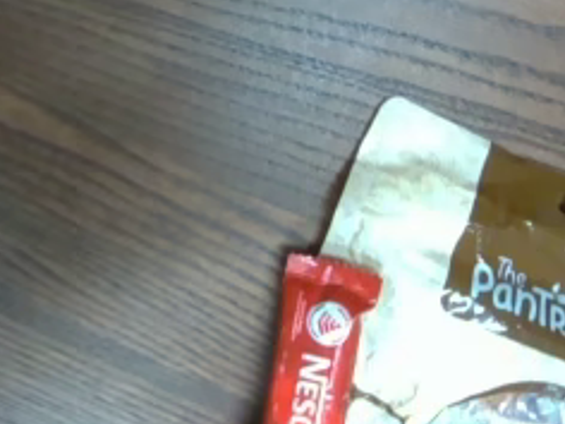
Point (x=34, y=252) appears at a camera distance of twenty-eight centimetres.
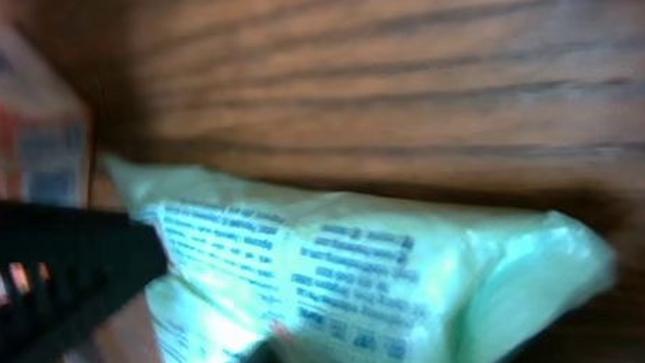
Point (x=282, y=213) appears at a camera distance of eight centimetres.
